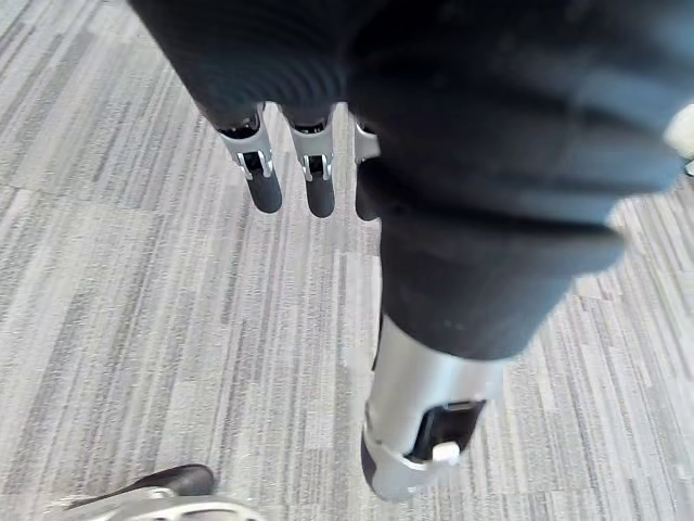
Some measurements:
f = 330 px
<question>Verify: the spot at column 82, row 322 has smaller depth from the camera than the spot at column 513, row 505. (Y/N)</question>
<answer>Y</answer>
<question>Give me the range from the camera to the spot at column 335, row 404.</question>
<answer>Its depth is about 0.579 m.</answer>
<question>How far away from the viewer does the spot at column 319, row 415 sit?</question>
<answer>It's roughly 0.563 m from the lens.</answer>
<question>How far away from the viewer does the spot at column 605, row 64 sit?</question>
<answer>0.036 m, roughly.</answer>
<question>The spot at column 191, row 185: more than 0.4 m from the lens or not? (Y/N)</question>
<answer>Y</answer>
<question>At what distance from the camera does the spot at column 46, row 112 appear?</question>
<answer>It's 0.630 m away.</answer>
